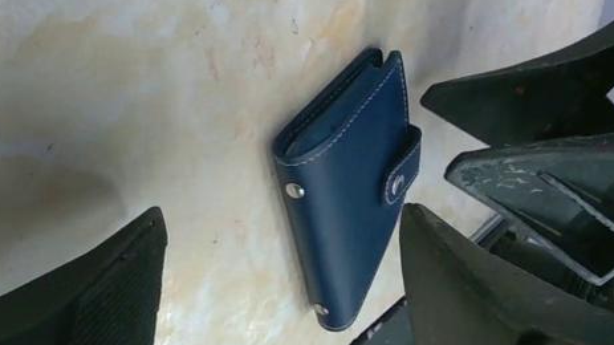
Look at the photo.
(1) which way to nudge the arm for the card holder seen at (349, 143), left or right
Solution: right
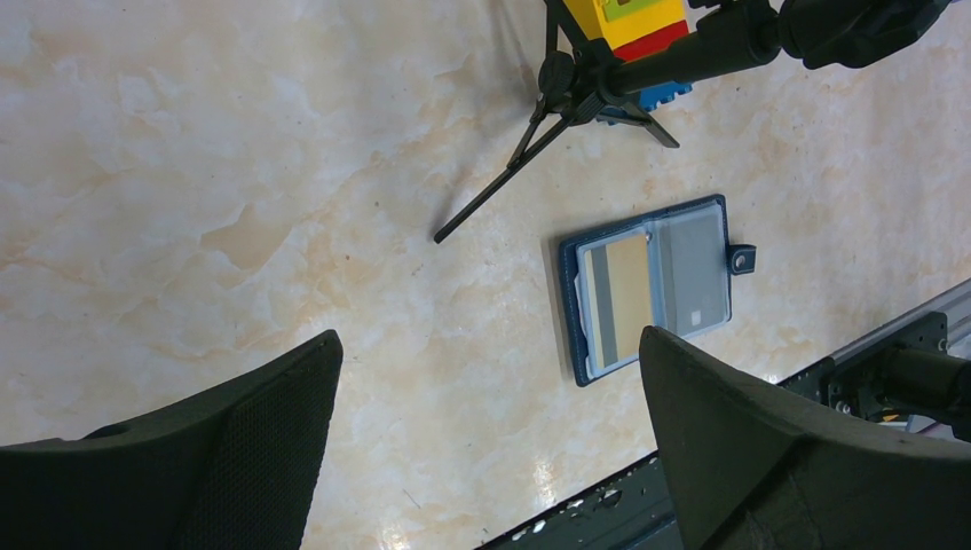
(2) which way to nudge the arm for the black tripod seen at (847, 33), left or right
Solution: right
